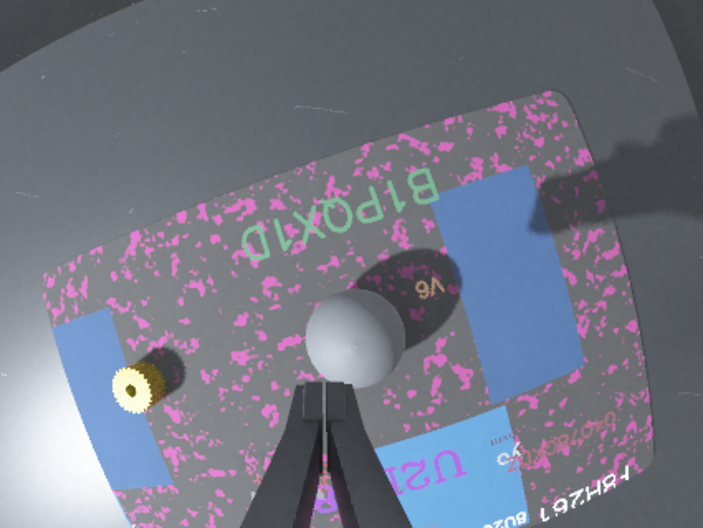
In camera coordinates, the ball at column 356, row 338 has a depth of 18.6 centimeters.
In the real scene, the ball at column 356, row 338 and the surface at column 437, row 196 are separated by 10.0 centimeters, point to point.
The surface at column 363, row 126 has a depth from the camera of 24.0 centimeters.
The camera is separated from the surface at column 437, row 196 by 23.5 centimeters.
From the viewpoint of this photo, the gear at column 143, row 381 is 22.2 centimeters away.
